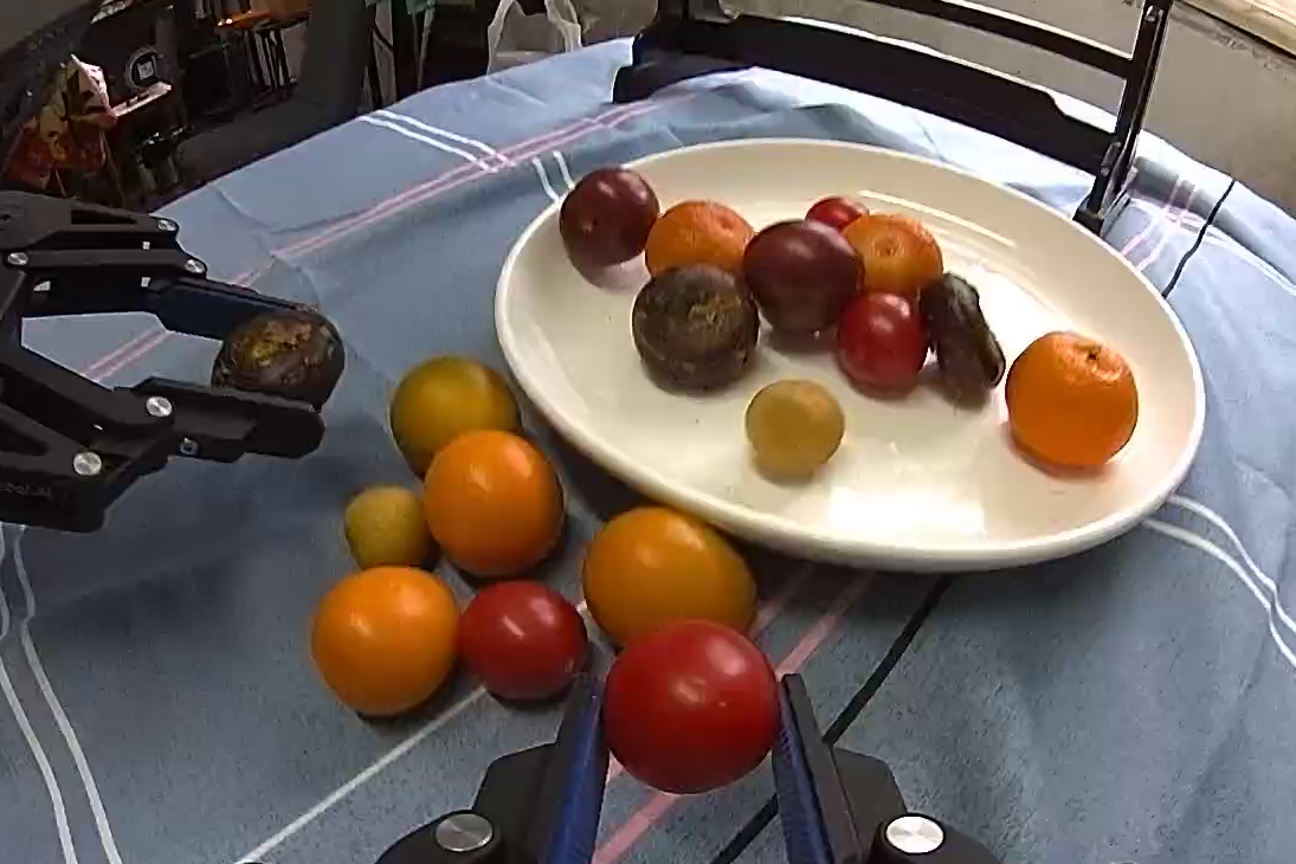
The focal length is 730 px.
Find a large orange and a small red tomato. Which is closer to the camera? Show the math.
Large orange: at (492, 494), depth ≈ 17.8 cm
Small red tomato: at (689, 702), depth ≈ 10.8 cm
Compare the depths: 10.8 < 17.8
Closer to the camera: small red tomato
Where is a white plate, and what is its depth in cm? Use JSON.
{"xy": [926, 483], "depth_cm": 21.3}
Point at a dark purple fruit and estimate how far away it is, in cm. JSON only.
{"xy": [801, 270], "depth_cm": 22.9}
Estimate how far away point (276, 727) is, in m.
0.159
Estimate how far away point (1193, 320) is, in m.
0.303
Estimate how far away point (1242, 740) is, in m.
0.152
